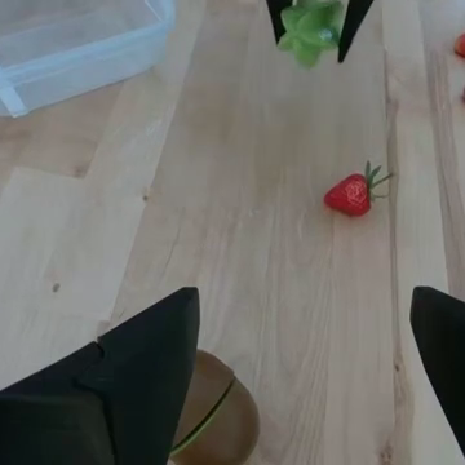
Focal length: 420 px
<question>Vertically in the image, from the strawberry at [350, 198] to the brown toy kiwi: up or down? Format: JSON</question>
<answer>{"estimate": "down"}</answer>
<question>Given the strawberry at [350, 198], is the brown toy kiwi left or right of it in the image? Format: JSON</question>
<answer>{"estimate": "left"}</answer>
<question>If the gripper moves 14 cm straight forward, do its fingertips overshoot the position level with the brown toy kiwi? Format: JSON</question>
<answer>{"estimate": true}</answer>
<question>relative to the camera, is the strawberry at [350, 198] farther or closer than the brown toy kiwi? Format: JSON</question>
<answer>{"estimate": "farther"}</answer>
